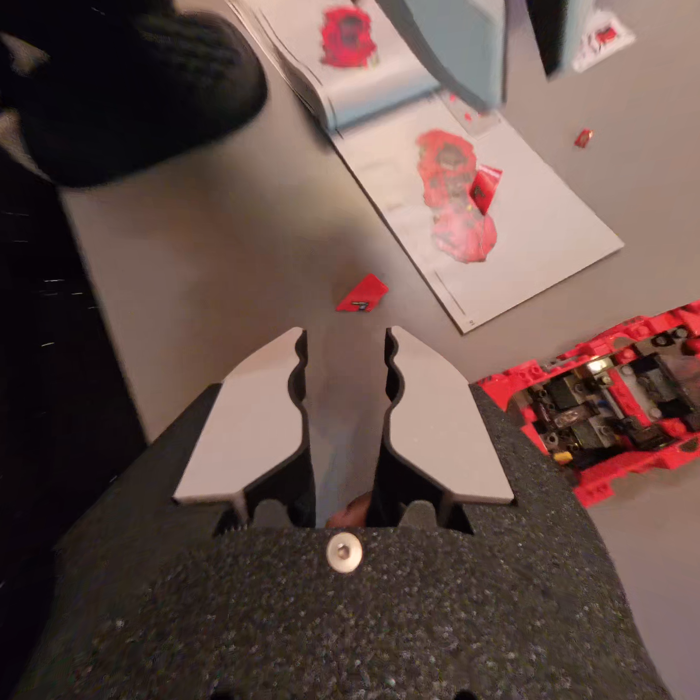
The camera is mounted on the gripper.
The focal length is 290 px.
Estimate the distance between the camera and the surface at 289,209. (in inches) A rough figure will do.
About 8 inches
Report the depth value at the surface at 468,8. (in inches) A rough figure will do.
About 3 inches
how far is the surface at 121,179 from the surface at 579,463 in real life
(in inches) A rough figure will do.
About 14 inches
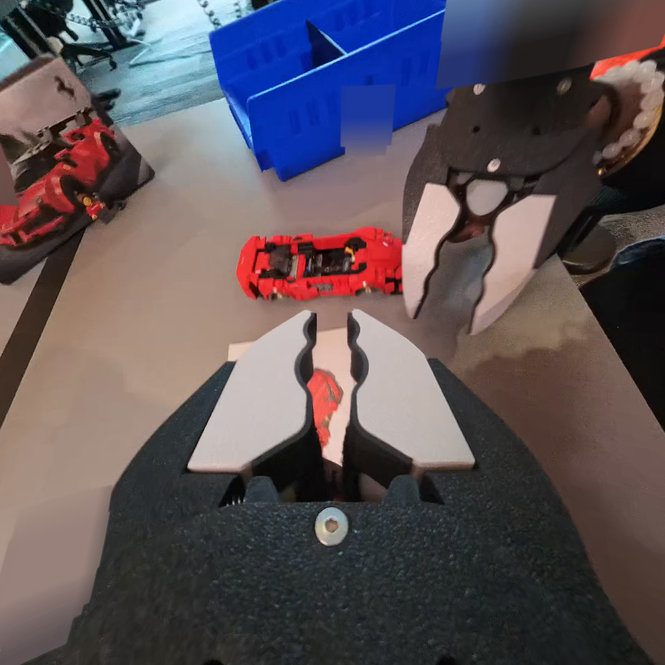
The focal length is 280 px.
Estimate the distance between the camera and the surface at 250,67. (in inches) A rough figure will do.
About 16 inches
Report the depth value at the surface at 200,429. (in inches) A rough figure will do.
About 3 inches
how far is the surface at 200,429 from the surface at 36,322 in real life
(in inches) A rough figure will do.
About 17 inches
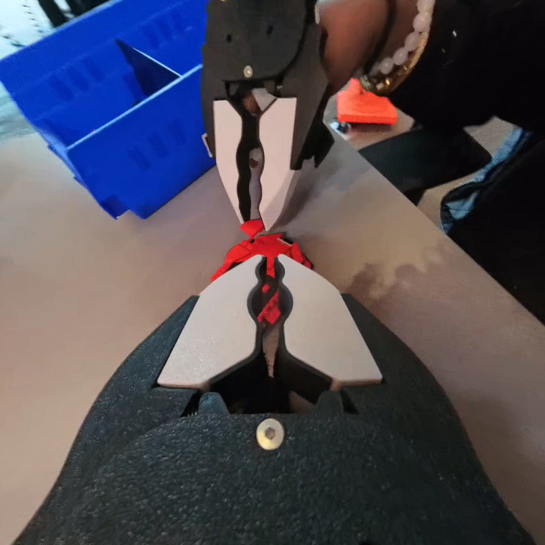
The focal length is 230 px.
Estimate the distance between the camera and the surface at 72,383. (in inches) A rough figure will do.
About 8 inches
Report the depth value at the surface at 270,327. (in inches) A rough figure will do.
About 8 inches
how far is the surface at 72,383 from the surface at 153,0 in real life
(in inches) A rough figure will do.
About 18 inches
